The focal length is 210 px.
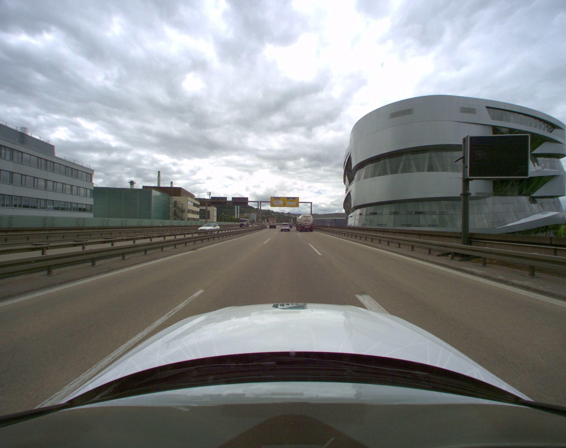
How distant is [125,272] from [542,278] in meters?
11.9

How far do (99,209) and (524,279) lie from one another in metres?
104

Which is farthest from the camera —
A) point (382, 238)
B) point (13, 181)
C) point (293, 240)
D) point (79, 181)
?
point (79, 181)

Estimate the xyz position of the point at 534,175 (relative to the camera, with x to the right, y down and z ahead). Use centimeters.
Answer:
(893, -168, 765)

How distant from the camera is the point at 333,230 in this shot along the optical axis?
28509 millimetres

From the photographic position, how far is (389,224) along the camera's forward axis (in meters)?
61.7

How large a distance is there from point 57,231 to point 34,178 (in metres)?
29.5

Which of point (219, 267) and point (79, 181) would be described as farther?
point (79, 181)

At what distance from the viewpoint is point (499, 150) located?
7.95 metres

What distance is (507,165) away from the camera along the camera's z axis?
26.0ft

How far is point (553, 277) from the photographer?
5.31 m

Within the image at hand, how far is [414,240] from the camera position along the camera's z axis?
33.1 feet

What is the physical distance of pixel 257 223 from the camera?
59587 mm

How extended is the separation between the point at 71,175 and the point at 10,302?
58880 millimetres

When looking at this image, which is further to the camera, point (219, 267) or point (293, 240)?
point (293, 240)

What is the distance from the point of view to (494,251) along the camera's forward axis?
241 inches

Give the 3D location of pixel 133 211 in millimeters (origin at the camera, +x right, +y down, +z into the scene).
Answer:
(-57352, -4016, 79427)

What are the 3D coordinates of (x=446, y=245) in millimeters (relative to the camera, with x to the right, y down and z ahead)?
(6112, 860, 8132)

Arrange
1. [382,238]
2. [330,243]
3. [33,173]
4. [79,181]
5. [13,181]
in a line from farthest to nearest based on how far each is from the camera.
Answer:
[79,181] > [33,173] > [13,181] > [330,243] > [382,238]

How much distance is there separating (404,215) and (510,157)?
5786cm

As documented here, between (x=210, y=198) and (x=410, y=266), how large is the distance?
195 ft

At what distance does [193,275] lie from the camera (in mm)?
6432
